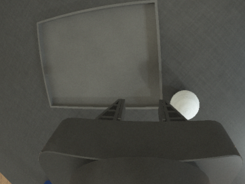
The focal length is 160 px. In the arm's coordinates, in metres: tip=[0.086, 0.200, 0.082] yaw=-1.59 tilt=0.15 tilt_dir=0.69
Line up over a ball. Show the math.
Ball: at (186, 103)
Spot straight below the gripper: (148, 79)
Offset right in the picture ≈ 0.048 m
Offset up in the picture ≈ -0.019 m
Picture right, in the arm's axes = (cos(yaw), sin(yaw)) = (cos(-1.59), sin(-1.59)) = (-0.019, -1.000)
Picture up, in the arm's axes = (-sin(yaw), cos(yaw)) = (1.000, -0.019)
Move = offset right × picture right + offset up × picture up = 0.048 × (-0.019, -1.000) + (-0.019) × (1.000, -0.019) = (-0.020, -0.048) m
New position = tip + move = (0.086, 0.200) + (-0.020, -0.048) = (0.066, 0.152) m
Distance to move = √((-0.020)² + (-0.048)²) = 0.052 m
Lined up before the move (within 0.02 m)? 0.052 ≥ 0.02, so no
